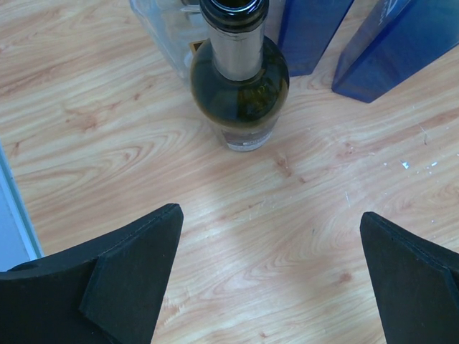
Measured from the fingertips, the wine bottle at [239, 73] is 3.3 in away.
